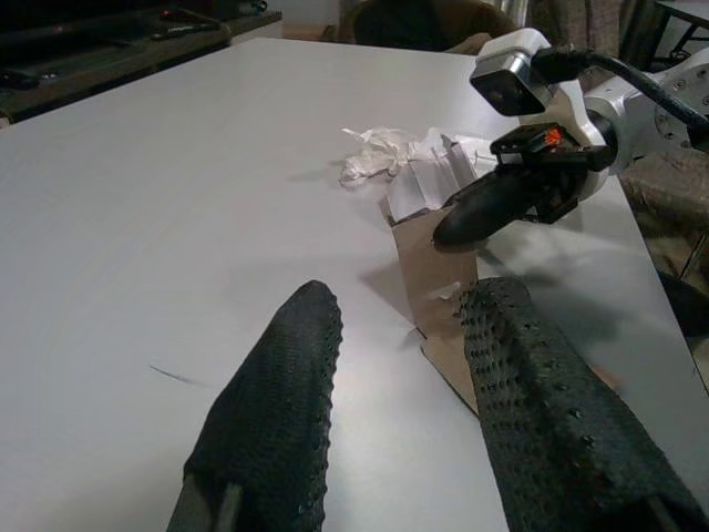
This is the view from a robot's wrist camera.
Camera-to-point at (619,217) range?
Approx. 40.3 cm.
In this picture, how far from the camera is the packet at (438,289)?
Approx. 28.2 cm.
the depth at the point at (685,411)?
Approx. 23.9 cm.
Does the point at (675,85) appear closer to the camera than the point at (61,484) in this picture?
No.
